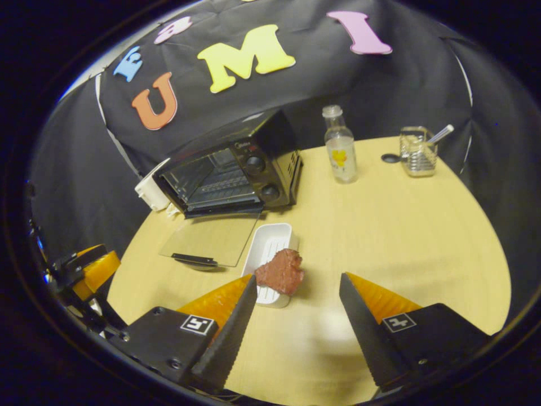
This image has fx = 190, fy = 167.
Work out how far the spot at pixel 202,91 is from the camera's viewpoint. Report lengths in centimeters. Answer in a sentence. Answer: The estimated depth of the spot at pixel 202,91 from the camera is 59.5 centimeters.
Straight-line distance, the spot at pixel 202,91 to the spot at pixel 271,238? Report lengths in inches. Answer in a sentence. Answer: Taking depth into account, the spot at pixel 202,91 and the spot at pixel 271,238 are 29.1 inches apart.
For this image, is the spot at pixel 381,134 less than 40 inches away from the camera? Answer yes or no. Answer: Yes
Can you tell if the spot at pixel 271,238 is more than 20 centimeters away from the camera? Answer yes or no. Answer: Yes
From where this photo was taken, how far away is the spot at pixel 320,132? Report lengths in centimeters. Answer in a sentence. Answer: Along the camera's viewing axis, the spot at pixel 320,132 is 64.2 centimeters out.
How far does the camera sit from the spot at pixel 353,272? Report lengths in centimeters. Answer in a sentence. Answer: The spot at pixel 353,272 is at a depth of 23.7 centimeters.
